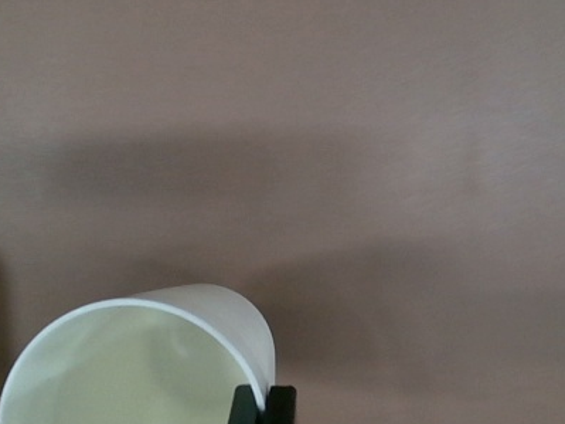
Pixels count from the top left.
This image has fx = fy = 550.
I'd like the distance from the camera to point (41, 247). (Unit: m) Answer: The distance between the lens and point (41, 247) is 0.273 meters.
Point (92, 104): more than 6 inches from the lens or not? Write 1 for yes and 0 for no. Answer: 1
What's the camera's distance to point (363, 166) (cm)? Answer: Seen from the camera, point (363, 166) lies at a depth of 25.6 centimeters.
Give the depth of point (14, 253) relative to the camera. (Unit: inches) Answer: The range from the camera to point (14, 253) is 10.8 inches.
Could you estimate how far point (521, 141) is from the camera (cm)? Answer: Point (521, 141) is at a depth of 24.9 centimeters.
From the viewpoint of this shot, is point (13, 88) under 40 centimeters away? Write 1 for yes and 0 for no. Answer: 1
